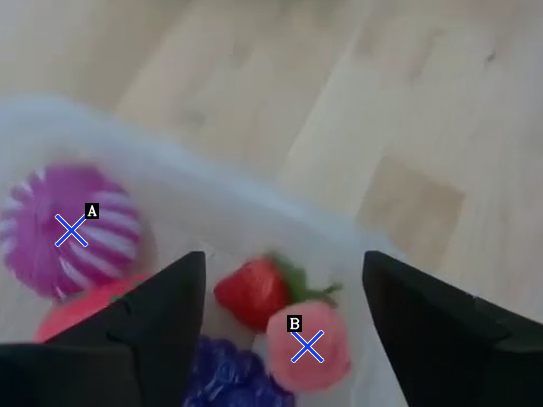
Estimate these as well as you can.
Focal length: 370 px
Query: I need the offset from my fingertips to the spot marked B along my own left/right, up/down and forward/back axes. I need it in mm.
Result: right by 8; down by 34; forward by 7
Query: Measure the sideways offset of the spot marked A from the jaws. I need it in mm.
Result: left by 77
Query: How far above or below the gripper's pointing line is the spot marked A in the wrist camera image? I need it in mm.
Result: up by 2
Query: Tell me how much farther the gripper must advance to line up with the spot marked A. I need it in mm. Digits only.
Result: 25
